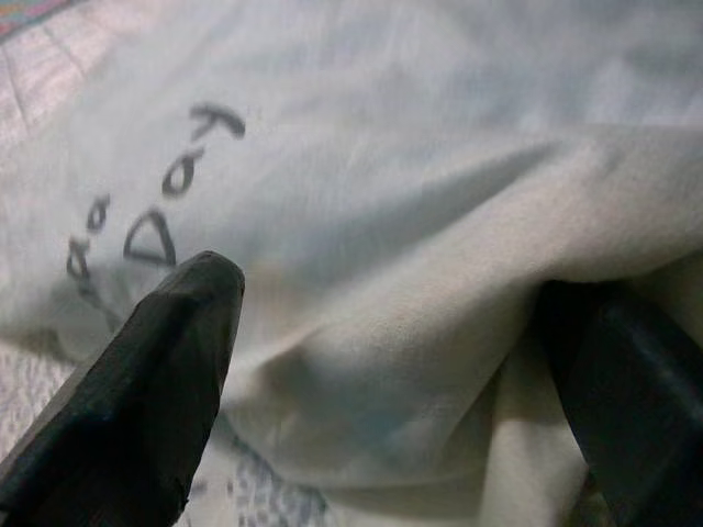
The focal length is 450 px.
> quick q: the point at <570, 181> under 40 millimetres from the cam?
no
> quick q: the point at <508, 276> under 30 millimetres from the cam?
no
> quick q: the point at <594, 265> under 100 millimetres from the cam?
yes
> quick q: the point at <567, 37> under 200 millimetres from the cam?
yes
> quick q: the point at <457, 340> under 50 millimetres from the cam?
no
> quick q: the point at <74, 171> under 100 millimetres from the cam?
no
